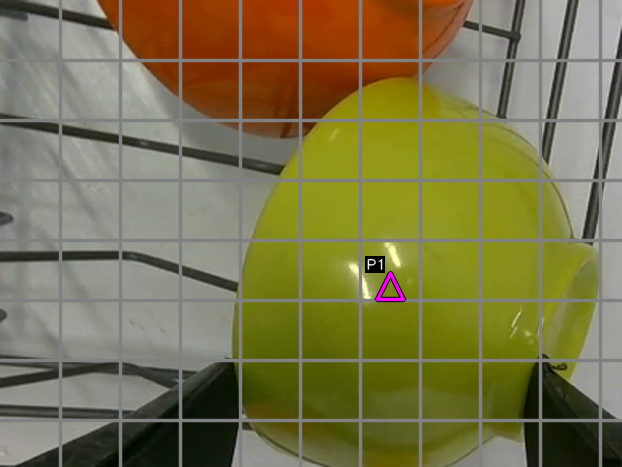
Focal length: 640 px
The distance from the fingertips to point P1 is 3.2 cm.
